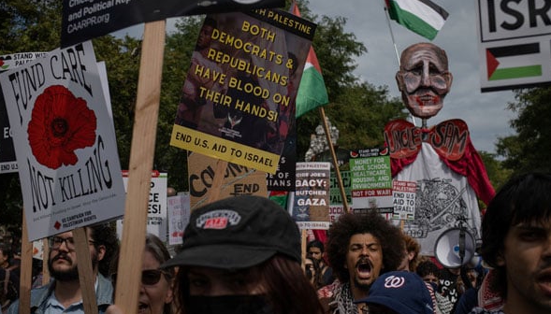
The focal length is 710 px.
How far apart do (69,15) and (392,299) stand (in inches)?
84.0

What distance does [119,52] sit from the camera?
26.1 metres

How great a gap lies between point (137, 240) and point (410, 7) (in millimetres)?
11017

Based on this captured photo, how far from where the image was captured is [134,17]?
3014 millimetres

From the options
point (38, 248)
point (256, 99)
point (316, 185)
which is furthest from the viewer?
point (38, 248)

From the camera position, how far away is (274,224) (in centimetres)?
234

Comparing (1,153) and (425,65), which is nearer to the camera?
(1,153)

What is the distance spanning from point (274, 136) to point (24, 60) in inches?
94.2

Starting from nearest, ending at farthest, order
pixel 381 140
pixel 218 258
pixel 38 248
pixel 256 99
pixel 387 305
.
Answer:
pixel 218 258
pixel 387 305
pixel 256 99
pixel 38 248
pixel 381 140

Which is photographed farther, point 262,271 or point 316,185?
point 316,185

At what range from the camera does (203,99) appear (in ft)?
16.1

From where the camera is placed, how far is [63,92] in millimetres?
3851

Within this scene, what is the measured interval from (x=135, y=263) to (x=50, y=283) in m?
2.26

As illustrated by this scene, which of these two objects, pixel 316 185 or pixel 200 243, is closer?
pixel 200 243

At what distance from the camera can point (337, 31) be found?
38.8 m

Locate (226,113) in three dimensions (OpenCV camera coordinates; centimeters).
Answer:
(-33, -30, 492)

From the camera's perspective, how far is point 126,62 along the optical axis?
25.8 meters

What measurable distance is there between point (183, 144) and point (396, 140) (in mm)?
12931

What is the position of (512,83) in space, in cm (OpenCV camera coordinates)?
(88, -27, 266)

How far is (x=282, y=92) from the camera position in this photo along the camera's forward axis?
523 centimetres

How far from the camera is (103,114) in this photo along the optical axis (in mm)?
3625

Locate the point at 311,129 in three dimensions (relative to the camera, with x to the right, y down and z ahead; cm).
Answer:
(179, -136, 3507)

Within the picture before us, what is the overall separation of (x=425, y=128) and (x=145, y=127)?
15.1 meters
